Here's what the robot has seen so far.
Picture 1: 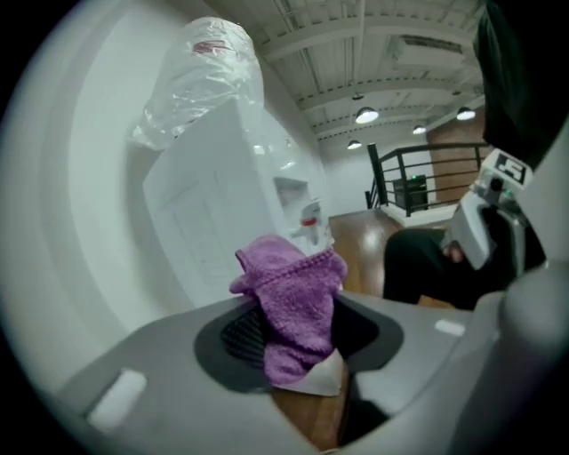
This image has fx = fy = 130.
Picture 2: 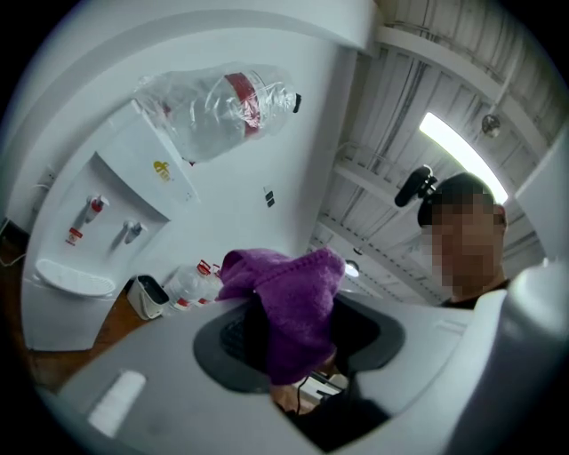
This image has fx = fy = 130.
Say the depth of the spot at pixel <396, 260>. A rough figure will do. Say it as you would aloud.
two hundred eighty-six centimetres

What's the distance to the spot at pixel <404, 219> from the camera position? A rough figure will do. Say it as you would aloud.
two hundred two centimetres

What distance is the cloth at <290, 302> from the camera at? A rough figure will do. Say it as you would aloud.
eight centimetres

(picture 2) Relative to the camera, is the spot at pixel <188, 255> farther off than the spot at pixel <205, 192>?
yes

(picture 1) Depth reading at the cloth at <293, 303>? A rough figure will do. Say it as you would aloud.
nine centimetres

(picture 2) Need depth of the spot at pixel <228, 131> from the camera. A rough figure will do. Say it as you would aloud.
thirty centimetres

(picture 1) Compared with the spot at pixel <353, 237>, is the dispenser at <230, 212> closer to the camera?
yes

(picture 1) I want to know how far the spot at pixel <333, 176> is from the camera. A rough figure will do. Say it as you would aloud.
five hundred nine centimetres

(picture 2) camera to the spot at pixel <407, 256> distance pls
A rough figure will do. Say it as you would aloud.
two hundred forty-seven centimetres

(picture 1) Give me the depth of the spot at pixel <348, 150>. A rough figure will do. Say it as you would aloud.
four hundred seventy centimetres

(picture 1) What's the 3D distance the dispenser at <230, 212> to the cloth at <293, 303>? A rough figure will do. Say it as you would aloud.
eleven centimetres

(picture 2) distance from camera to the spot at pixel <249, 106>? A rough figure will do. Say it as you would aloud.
twenty-nine centimetres

